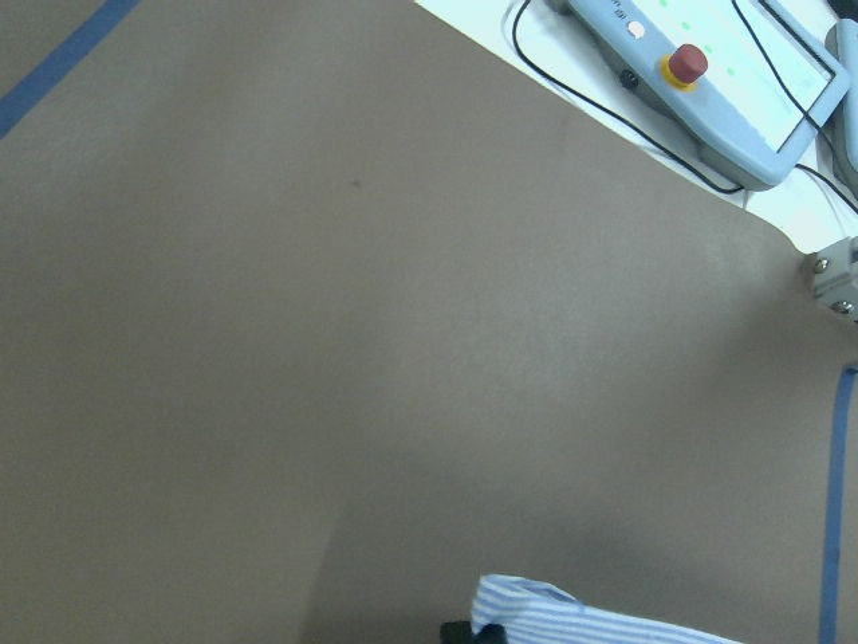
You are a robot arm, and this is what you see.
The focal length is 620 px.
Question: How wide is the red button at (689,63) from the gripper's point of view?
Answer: 0.028 meters.

